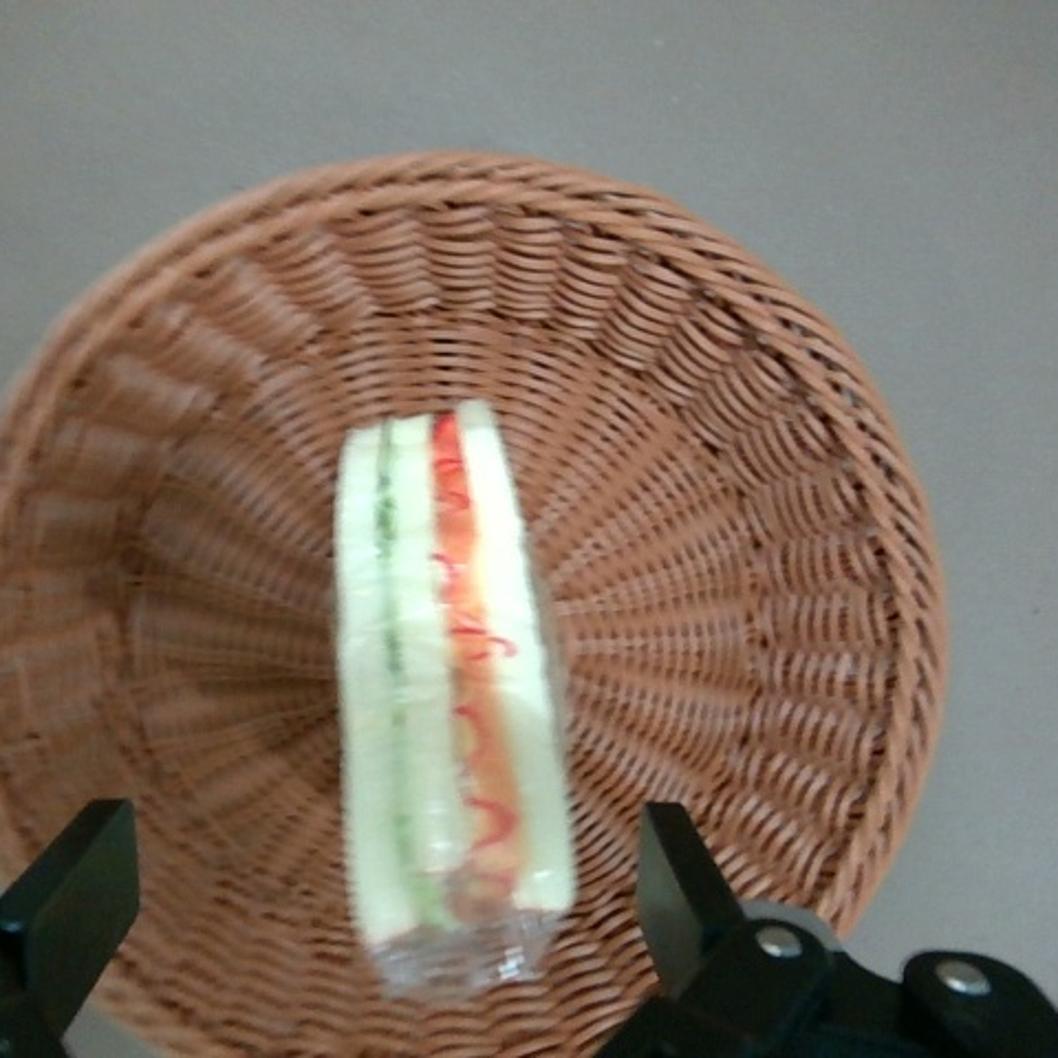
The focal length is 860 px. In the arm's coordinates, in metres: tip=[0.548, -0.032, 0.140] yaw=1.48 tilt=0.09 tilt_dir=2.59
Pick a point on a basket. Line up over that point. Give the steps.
Basket: pixel (739, 439)
Where the gripper would land: (397, 772)
Error right in the picture ≈ 0.109 m
Error up in the picture ≈ 0.074 m
Picture right, in the arm's axes = (cos(yaw), sin(yaw)) = (cos(1.48), sin(1.48)) = (0.091, 0.996)
Picture up, in the arm's axes = (-sin(yaw), cos(yaw)) = (-0.996, 0.091)
Move = error right × picture right + error up × picture up = 0.109 × (0.091, 0.996) + 0.074 × (-0.996, 0.091) = (-0.064, 0.115) m
Goal = tip + move = (0.548, -0.032) + (-0.064, 0.115) = (0.484, 0.083) m
Length of the move = √((-0.064)² + 0.115²) = 0.132 m
Already lined up (within 0.02 m)? 0.132 ≥ 0.02, so no
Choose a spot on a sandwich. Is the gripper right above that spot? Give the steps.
Sandwich: pixel (448, 662)
Where the gripper would land: (397, 772)
Error right in the picture ≈ 0.011 m
Error up in the picture ≈ 0.020 m
Picture right, in the arm's axes = (cos(yaw), sin(yaw)) = (cos(1.48), sin(1.48)) = (0.091, 0.996)
Picture up, in the arm's axes = (-sin(yaw), cos(yaw)) = (-0.996, 0.091)
Move = error right × picture right + error up × picture up = 0.011 × (0.091, 0.996) + 0.020 × (-0.996, 0.091) = (-0.019, 0.013) m
Goal = tip + move = (0.548, -0.032) + (-0.019, 0.013) = (0.529, -0.019) m
Length of the move = √((-0.019)² + 0.013²) = 0.023 m
Lined up (within 0.02 m)? 0.023 ≥ 0.02, so no
